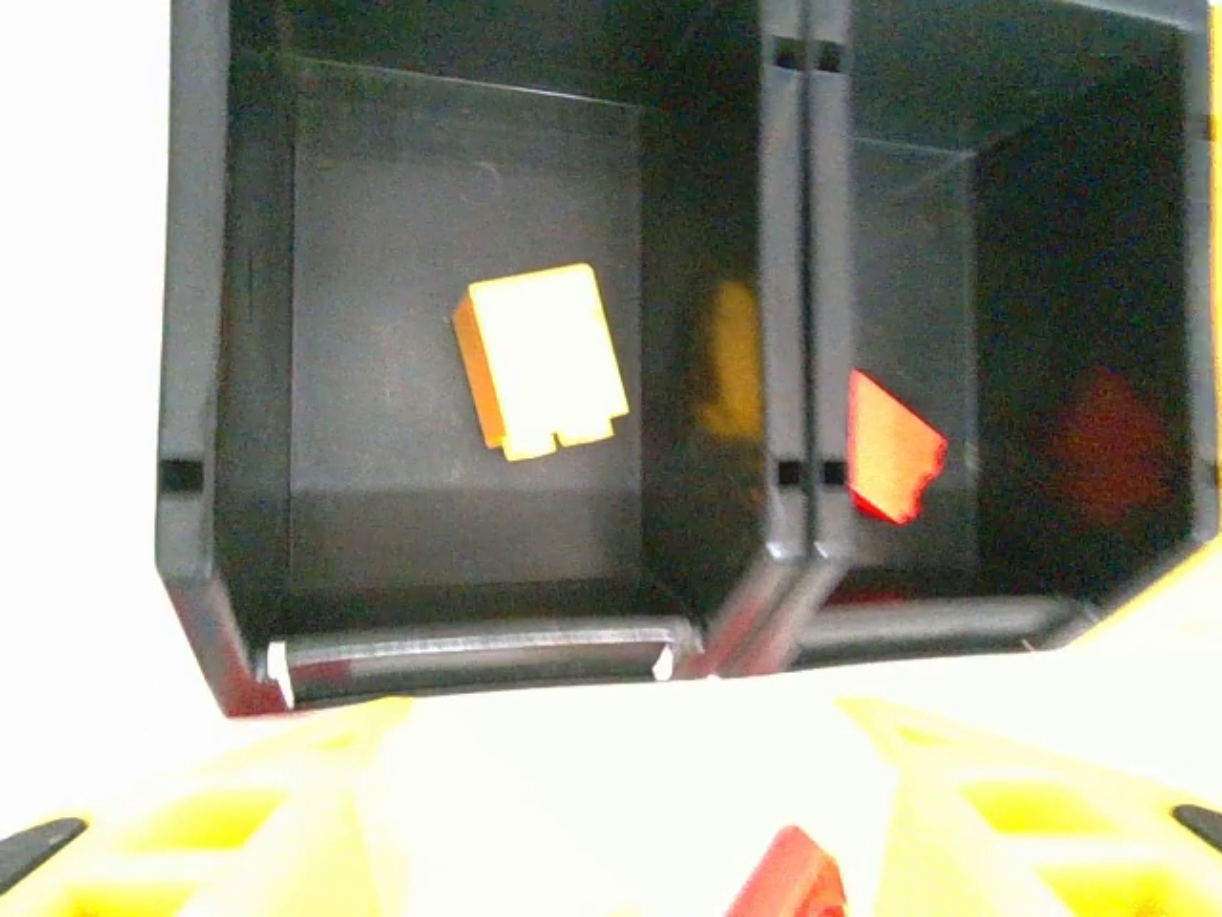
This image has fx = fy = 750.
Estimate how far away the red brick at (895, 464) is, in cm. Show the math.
Actual size ≈ 3.9 cm
Edges: (894, 522), (898, 398)
Size in the image = √((898 - 894)² + (522 - 398)²) = 124 px
Distance from the camera = focal length × actual size / size in the image = 750 × 3.9 / 124 = 23.6 cm
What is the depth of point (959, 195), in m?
0.261
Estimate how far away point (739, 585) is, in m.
0.167
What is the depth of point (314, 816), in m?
0.064
